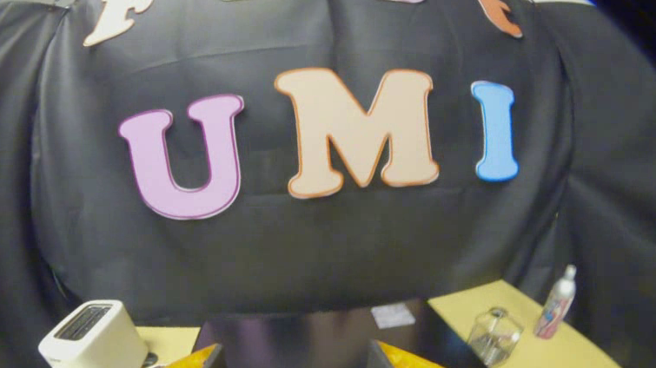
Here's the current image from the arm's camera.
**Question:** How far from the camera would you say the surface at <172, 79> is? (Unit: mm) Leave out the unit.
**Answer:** 541

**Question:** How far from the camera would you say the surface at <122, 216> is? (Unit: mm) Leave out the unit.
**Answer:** 558

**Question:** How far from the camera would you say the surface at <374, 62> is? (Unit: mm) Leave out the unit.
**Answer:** 600

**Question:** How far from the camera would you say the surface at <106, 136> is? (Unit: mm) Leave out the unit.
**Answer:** 530

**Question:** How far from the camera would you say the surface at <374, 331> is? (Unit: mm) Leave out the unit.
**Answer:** 291

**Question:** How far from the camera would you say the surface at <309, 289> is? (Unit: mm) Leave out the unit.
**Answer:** 639

